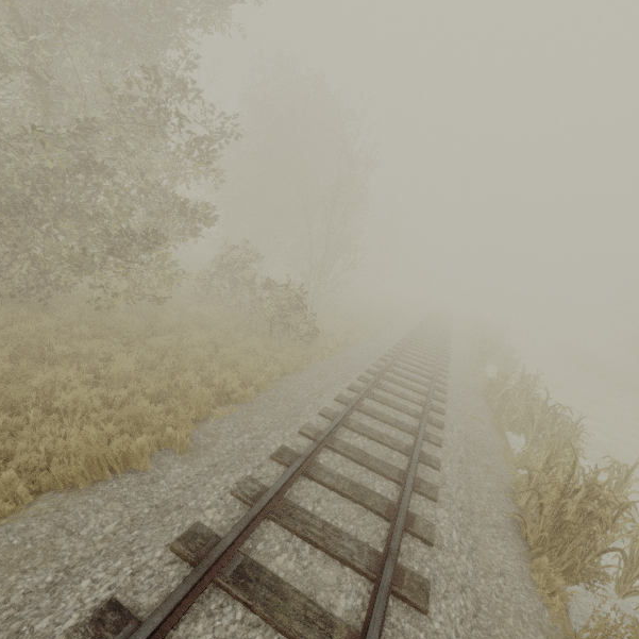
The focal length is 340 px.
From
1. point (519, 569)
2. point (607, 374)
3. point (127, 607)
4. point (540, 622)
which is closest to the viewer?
point (127, 607)

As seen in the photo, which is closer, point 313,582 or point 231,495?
point 313,582

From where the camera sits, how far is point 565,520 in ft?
17.0

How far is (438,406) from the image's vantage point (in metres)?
9.42

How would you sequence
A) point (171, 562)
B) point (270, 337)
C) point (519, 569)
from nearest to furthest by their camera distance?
point (171, 562) < point (519, 569) < point (270, 337)

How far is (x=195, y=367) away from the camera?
8.10 m

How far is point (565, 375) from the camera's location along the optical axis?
89.6 ft

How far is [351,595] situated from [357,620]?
0.23 meters

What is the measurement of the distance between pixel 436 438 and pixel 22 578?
6.80m

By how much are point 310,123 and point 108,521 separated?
30.7 m

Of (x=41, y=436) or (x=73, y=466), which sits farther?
(x=41, y=436)

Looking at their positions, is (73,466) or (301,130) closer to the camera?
(73,466)

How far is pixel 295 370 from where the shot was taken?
10.3 meters

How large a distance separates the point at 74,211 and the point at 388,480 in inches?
409

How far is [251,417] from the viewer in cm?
655

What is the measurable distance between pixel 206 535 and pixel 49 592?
1.31 meters

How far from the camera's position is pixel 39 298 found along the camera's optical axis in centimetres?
934

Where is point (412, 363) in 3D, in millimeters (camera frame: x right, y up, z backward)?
(3607, -1685, -13350)

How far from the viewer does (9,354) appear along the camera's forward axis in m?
6.71

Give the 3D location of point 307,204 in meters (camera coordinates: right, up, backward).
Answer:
(-0.70, 6.85, -20.09)

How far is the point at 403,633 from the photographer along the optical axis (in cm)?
330

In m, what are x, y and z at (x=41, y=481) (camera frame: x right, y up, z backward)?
(-3.48, -2.02, -4.28)

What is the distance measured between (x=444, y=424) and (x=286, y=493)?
17.2 ft
